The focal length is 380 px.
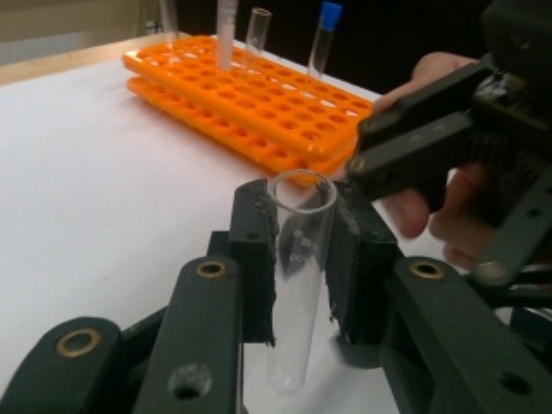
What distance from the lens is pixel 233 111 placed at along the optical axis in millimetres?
317

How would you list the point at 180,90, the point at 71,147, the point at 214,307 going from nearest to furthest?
the point at 214,307 → the point at 71,147 → the point at 180,90

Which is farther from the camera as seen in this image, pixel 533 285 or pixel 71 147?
pixel 71 147

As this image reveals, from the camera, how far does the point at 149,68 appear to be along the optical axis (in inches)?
14.10

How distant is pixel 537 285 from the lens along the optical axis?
0.385 ft

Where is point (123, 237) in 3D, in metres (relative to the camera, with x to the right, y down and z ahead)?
(-0.104, 0.021, 0.250)

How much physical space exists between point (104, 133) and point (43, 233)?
0.13 m

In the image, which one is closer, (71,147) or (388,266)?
(388,266)

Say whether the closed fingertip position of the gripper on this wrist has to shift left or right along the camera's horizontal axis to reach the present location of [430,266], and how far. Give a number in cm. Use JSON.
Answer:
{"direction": "right", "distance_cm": 2.7}

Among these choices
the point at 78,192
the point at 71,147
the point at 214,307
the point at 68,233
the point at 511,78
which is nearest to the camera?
the point at 214,307

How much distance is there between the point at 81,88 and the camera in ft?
1.31

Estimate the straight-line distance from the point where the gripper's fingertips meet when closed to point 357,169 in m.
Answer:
0.04

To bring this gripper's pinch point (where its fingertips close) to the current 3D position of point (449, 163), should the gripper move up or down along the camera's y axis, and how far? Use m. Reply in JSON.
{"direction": "up", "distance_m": 0.019}

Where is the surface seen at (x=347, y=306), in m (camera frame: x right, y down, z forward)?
(0.016, 0.022, 0.083)

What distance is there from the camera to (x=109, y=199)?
276mm

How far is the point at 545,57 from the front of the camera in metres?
0.11

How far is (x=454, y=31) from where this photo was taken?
915 millimetres

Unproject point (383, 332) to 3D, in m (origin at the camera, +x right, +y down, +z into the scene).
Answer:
(0.023, 0.027, 0.083)

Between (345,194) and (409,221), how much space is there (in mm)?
67

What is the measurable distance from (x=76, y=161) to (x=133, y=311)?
16.0 cm

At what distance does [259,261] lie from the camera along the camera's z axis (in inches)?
3.17

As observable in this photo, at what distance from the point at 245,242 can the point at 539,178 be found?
101 millimetres

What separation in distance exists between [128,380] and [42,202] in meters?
0.25

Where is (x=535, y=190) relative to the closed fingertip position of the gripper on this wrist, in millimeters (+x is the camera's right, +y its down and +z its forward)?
(76, -7, 7)

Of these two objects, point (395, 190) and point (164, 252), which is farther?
point (164, 252)

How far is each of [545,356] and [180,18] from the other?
154.6cm

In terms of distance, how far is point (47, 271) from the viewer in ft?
0.72
